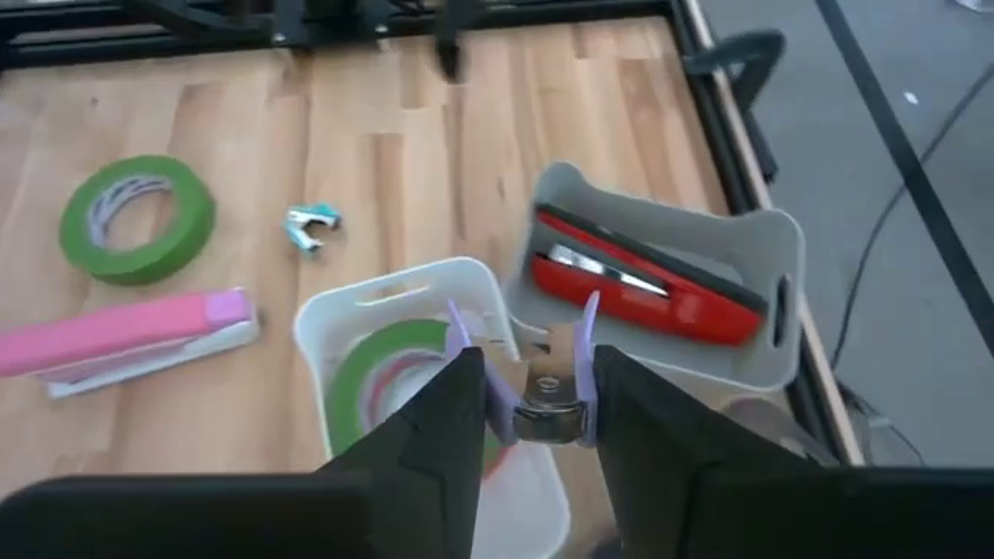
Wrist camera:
Operator: If you slide a card upward over the picture from the bottom, which of the green tape roll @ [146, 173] or the red stapler disappears later?
Robot: The green tape roll.
Operator: If the image were mirrored left-to-right, which side would the red stapler be on relative to the green tape roll, left or right?
Robot: Left.
Operator: Suppose the picture is drawn on a screen starting at its top row. Which shows up first, the red stapler or the green tape roll?
Robot: The green tape roll.
Operator: Turning the camera which way, right or left, would succeed in moving the red stapler toward the centre of the frame?
Robot: Right.
Operator: Is the green tape roll neither left of the centre nor in the exact middle of the photo?
Robot: No.
